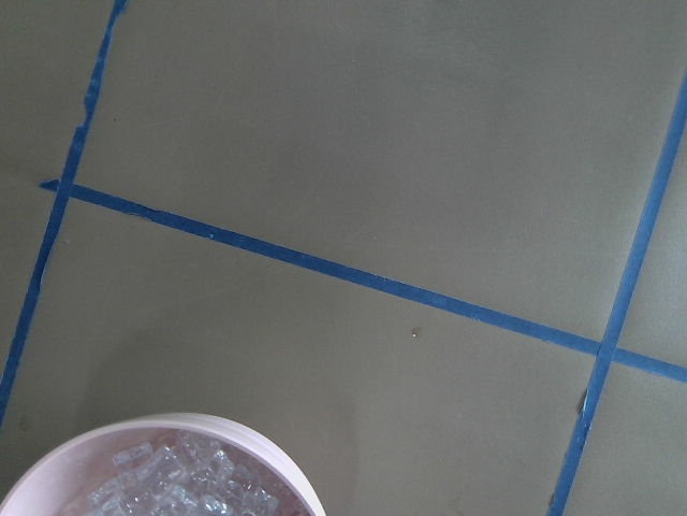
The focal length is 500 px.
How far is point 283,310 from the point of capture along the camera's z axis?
0.354 metres

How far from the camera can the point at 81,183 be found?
35.9 cm

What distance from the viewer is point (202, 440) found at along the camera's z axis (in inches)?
12.34

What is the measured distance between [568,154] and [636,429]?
0.647ft

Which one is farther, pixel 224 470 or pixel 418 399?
pixel 418 399

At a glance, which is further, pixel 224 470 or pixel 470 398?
pixel 470 398

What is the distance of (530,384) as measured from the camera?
1.138 ft

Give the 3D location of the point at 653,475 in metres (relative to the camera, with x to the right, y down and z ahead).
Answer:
(0.215, 0.153, 0.344)

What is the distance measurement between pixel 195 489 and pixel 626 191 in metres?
0.348

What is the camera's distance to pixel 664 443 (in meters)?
0.344

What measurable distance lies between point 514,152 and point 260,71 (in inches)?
7.41

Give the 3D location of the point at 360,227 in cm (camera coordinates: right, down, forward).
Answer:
(1.1, -2.1, 35.1)

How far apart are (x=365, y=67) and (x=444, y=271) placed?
154 mm

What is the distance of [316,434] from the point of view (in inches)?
13.89

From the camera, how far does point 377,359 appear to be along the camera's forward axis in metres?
0.351

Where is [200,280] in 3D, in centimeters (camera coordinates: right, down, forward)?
(-10.4, 1.7, 35.6)

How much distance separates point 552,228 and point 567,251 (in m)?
0.019

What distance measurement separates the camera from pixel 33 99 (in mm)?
360

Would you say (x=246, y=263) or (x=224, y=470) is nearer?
(x=224, y=470)

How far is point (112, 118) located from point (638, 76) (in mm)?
372

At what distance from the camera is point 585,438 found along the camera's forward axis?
0.346 meters
